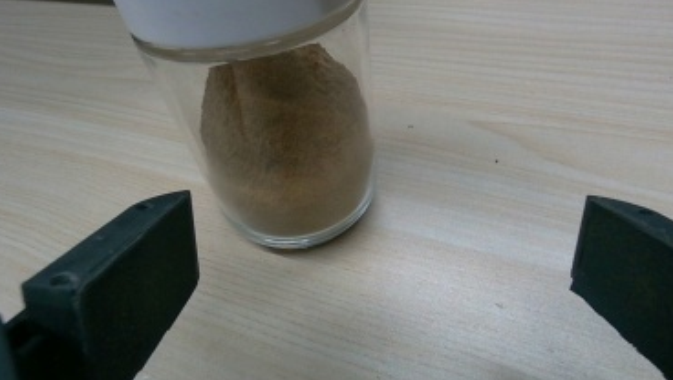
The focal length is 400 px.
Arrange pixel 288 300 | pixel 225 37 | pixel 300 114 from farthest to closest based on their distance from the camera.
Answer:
pixel 288 300, pixel 300 114, pixel 225 37

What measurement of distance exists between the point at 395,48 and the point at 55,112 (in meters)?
0.253

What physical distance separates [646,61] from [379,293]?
24.6cm

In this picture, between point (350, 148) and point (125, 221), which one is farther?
point (350, 148)

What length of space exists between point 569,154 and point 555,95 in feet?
0.178

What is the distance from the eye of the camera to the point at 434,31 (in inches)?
12.40

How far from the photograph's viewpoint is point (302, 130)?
0.136 m

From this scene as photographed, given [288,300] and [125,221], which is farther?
[288,300]

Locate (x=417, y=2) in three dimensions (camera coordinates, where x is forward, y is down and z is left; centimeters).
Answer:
(35.8, -17.2, -7.5)

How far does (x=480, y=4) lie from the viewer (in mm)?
342

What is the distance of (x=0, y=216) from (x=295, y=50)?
0.213 meters

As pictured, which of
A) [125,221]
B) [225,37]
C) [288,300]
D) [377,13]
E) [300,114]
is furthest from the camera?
[377,13]

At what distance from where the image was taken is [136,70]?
31.7 cm

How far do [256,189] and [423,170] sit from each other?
0.318 feet

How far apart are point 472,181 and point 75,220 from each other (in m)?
0.210

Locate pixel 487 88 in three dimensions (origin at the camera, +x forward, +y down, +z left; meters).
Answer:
(0.256, -0.067, -0.099)

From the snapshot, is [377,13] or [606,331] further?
[377,13]

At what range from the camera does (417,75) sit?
0.275 m

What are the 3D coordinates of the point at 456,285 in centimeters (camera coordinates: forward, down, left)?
(16.5, 4.0, -5.0)

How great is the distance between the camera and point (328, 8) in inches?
4.32

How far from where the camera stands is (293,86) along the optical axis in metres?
0.123

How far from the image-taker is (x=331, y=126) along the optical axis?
140mm

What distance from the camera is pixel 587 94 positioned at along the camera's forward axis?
0.786 feet
